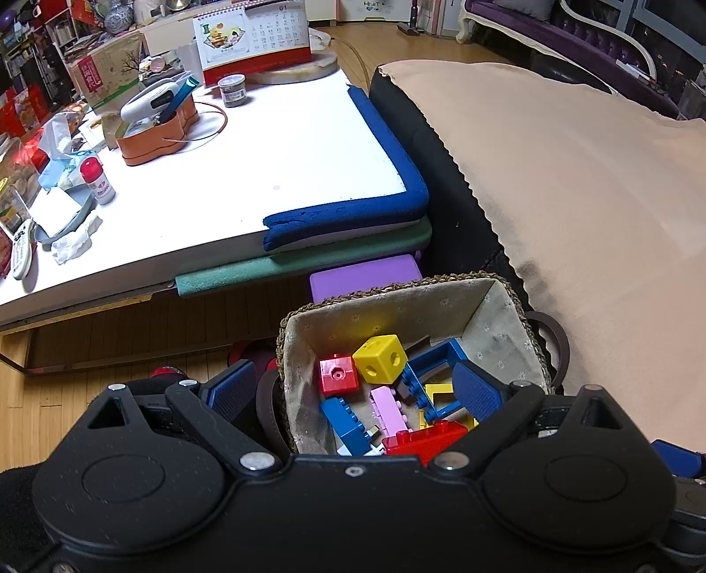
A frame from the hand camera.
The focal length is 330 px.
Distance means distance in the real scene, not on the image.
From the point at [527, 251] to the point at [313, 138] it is 37 cm.
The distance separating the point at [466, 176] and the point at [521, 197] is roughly 7 cm.
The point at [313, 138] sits 49 cm from the camera.
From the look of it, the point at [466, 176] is 36 cm from the camera.
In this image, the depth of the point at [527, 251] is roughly 29 cm.
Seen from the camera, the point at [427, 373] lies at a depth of 32 cm.
